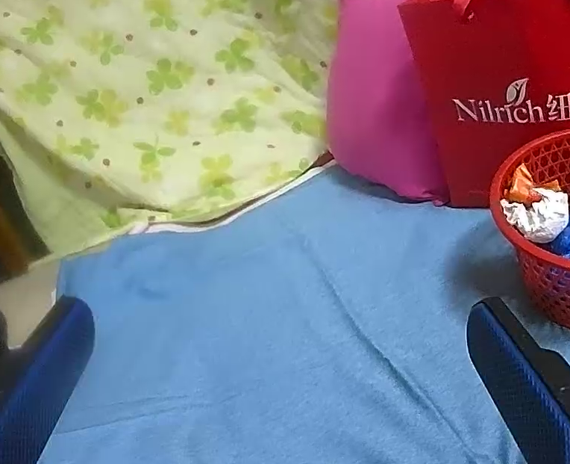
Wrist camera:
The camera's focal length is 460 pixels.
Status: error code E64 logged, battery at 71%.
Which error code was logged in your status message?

Error code E64.

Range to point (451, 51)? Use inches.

Approx. 19.9 inches

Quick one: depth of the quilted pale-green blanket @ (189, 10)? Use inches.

Approx. 43.1 inches

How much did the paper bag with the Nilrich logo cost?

I can't tell the bag's price from a photo.

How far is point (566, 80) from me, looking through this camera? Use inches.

Approx. 17.2 inches

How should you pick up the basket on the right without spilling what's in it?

I should grip it gently by the rim and keep it upright as I lift it.

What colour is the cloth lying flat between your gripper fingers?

The cloth is blue.

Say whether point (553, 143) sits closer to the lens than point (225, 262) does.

Yes

